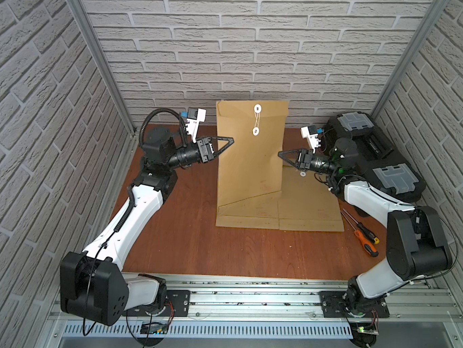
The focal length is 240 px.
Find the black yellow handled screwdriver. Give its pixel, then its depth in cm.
(360, 225), 91.0 cm
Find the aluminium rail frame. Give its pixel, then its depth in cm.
(213, 314), 74.2 cm
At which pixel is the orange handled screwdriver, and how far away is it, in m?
(372, 251), 0.841 m
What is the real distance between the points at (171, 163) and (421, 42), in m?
0.972
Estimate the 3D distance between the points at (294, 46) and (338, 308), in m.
0.908
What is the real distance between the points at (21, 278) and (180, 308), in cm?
42.9
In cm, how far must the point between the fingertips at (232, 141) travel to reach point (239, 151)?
3.5
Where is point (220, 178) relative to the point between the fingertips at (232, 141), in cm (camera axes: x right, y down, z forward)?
-3.6, 10.1, 1.3
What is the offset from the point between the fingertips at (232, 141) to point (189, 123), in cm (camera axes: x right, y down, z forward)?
-11.2, -4.7, -3.3
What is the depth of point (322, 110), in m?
1.183
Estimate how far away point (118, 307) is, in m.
0.433
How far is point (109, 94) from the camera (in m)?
1.061
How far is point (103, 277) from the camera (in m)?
0.394
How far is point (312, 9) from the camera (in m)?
0.840
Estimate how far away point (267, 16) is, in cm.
85.8
